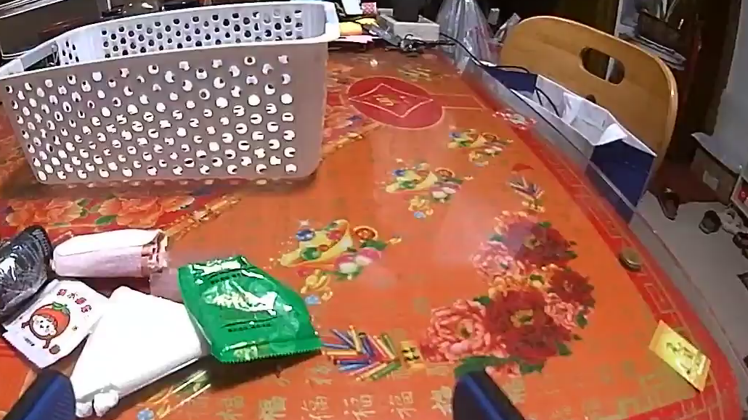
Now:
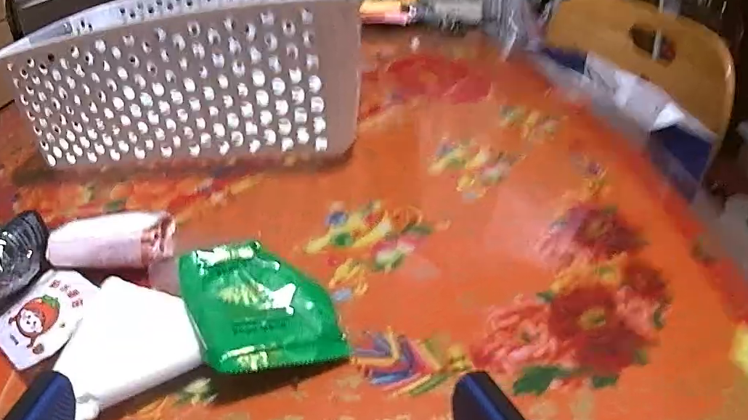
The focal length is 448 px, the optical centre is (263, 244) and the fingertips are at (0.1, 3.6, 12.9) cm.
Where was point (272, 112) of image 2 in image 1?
[249, 140]
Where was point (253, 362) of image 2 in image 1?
[247, 354]
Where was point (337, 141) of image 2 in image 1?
[305, 166]
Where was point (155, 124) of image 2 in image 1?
[142, 147]
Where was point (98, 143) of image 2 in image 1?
[88, 162]
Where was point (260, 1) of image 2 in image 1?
[241, 41]
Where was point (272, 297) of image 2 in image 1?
[257, 302]
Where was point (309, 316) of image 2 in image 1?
[288, 317]
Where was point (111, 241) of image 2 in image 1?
[113, 255]
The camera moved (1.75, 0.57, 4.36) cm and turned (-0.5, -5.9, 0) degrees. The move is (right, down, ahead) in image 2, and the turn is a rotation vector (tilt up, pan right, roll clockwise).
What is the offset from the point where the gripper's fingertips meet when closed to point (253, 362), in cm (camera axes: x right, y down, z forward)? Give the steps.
Same point in image 1: (247, 354)
Lens distortion: small
Without the rotation = (247, 354) rotated by (0.5, 5.9, 0) degrees = (293, 350)
Shift in x = 293 − 253 = 40 px
Pixels from centre = 293 − 263 = 30 px
Depth = (focal length × move right − pixels from centre × move ahead) ÷ shift = (448 × 1.75 − 30 × 4.36) ÷ 40 = (784 − 130.8) ÷ 40 = 653.2 ÷ 40 = 16.3 cm
Right of the camera = (x − centre x) × depth ÷ focal length = (253 − 263) × 16.3 ÷ 448 = -0.4 cm
Down from the camera = (y − centre y) × depth ÷ focal length = (362 − 244) × 16.3 ÷ 448 = 4.3 cm
Offset = (right, down, depth) − fingertips = (-0.4, 4.3, 16.3) − (0.1, 3.6, 12.9) = (-0.5, 0.7, 3.4) cm
Would closing now pinch that exact spot? no
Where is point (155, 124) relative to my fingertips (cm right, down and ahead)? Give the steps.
Same point in image 1: (142, 147)
Lens distortion: small
Without the rotation = (142, 147) rotated by (0.5, 5.9, 0) degrees = (190, 145)
Shift in x = 190 − 155 = 35 px
Pixels from centre = 190 − 263 = -73 px
Depth = (focal length × move right − pixels from centre × move ahead) ÷ shift = (448 × 1.75 − (-73) × 4.36) ÷ 35 = (784 − (-318.28)) ÷ 35 = 1102.28 ÷ 35 = 31.5 cm
Right of the camera ≈ -8.0 cm
Down from the camera ≈ -8.8 cm
Offset = (right, down, depth) − fingertips = (-8.0, -8.8, 31.5) − (0.1, 3.6, 12.9) = (-8.1, -12.4, 18.6) cm
Would closing now pinch that exact spot? no
